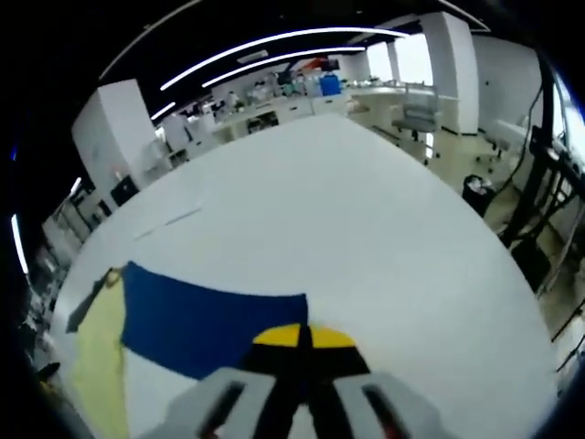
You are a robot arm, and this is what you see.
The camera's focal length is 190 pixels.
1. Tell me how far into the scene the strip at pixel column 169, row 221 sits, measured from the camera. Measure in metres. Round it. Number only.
0.38
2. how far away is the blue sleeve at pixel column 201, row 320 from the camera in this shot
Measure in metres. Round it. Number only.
0.17
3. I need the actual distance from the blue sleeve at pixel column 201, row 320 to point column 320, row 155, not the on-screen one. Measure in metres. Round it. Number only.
0.40
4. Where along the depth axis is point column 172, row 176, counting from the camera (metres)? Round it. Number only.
0.75
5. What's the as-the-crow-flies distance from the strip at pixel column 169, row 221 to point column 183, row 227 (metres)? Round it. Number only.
0.09
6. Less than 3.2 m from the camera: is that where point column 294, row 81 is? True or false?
false
